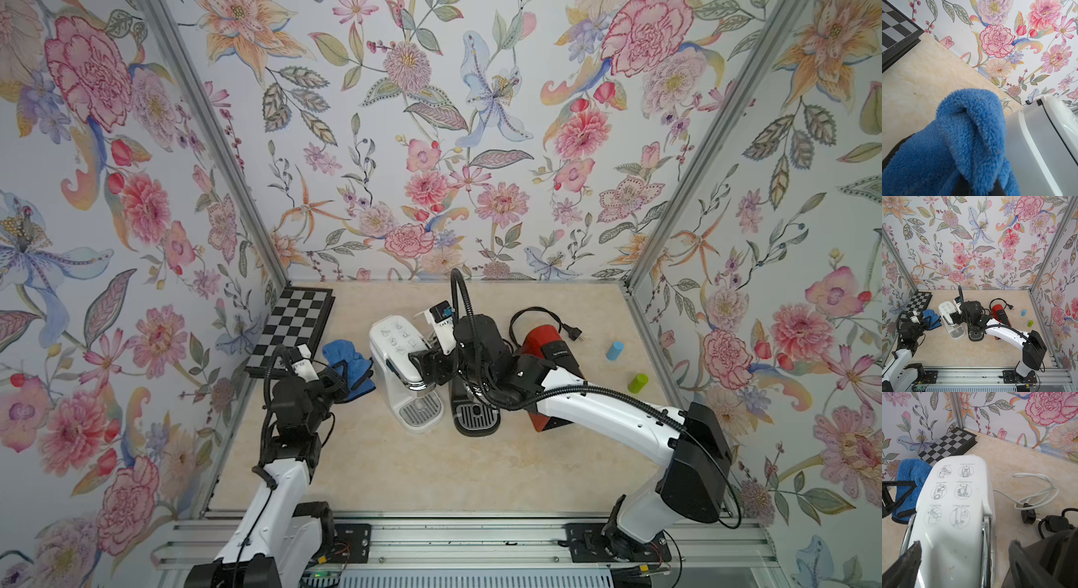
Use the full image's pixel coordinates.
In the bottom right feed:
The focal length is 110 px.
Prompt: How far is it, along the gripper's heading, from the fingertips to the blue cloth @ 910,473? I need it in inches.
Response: 6.2 in

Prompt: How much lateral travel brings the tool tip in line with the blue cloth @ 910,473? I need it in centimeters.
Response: Left: 11.9 cm

